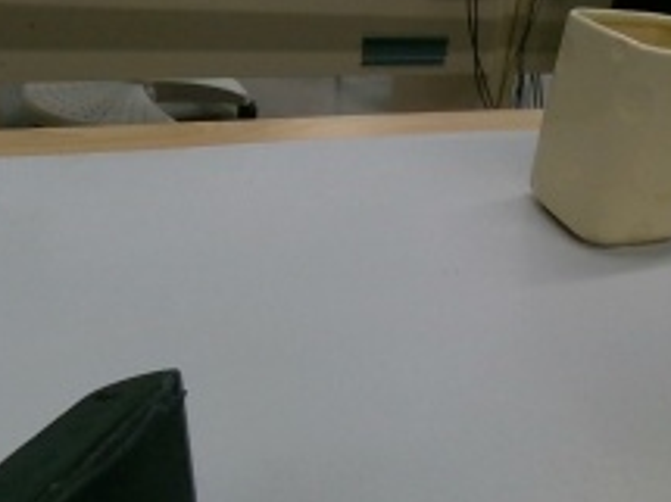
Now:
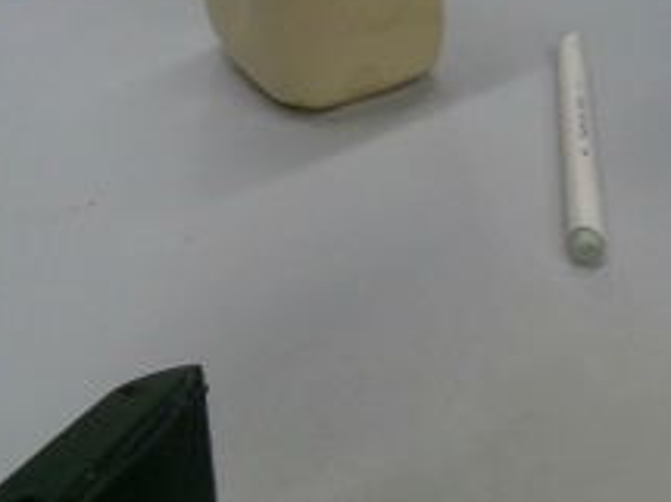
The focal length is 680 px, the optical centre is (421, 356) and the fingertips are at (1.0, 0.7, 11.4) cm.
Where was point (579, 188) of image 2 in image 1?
out of view
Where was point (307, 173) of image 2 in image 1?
[596, 282]
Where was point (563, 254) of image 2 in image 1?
out of view
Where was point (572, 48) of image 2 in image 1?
out of view
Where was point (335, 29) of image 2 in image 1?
[635, 193]
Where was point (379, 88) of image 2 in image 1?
[645, 240]
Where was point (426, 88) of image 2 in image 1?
out of view
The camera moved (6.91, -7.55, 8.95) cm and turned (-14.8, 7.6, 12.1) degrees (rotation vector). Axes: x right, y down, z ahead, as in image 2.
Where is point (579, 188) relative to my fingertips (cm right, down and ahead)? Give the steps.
Match in image 1: out of view, so can't triangulate
Estimated depth ≈ 24.7 cm
Right of the camera = (x - centre x) · depth / focal length = (579 - 421) · 24.7 / 680 = 5.7 cm
Down from the camera = (y - centre y) · depth / focal length = (188 - 356) · 24.7 / 680 = -6.1 cm
Offset = (right, down, depth) - fingertips = (5.7, -6.1, 24.7) - (1.0, 0.7, 11.4) = (4.7, -6.8, 13.3) cm
Between the fingers? no
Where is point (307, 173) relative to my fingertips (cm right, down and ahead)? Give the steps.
Match in image 1: (596, 282)
Lens distortion: small
With the camera's turn undone = (596, 282) rotated by (14.8, -7.6, -12.1) degrees = (472, 72)
Shift in x = 472 - 307 = 165 px
Pixels from centre = 472 - 421 = 51 px
Depth = (focal length · move right - pixels from centre · move ahead) / shift = (680 · 6.91 - 51 · 8.95) / 165 = (4698.8 - 456.45) / 165 = 4242.35 / 165 = 25.7 cm
Right of the camera = (x - centre x) · depth / focal length = (307 - 421) · 25.7 / 680 = -4.3 cm
Down from the camera = (y - centre y) · depth / focal length = (173 - 356) · 25.7 / 680 = -6.9 cm
Offset = (right, down, depth) - fingertips = (-4.3, -6.9, 25.7) - (1.0, 0.7, 11.4) = (-5.3, -7.6, 14.3) cm
Between the fingers? no
